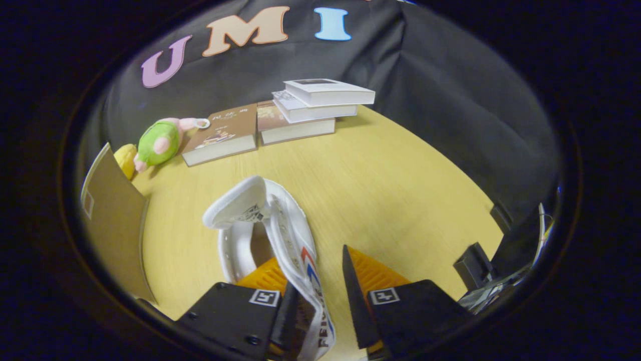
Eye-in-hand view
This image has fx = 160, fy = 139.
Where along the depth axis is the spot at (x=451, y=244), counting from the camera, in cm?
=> 17.5 centimeters, roughly.
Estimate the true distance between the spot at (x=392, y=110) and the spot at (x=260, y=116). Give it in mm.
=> Straight line: 798 millimeters.
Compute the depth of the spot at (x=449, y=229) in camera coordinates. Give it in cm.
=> Close to 19.4 centimeters.
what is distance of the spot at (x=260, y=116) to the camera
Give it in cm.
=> It's roughly 36.3 centimeters from the lens.
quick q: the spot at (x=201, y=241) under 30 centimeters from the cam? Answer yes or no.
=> yes
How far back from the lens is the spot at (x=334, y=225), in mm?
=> Its depth is about 203 millimeters.
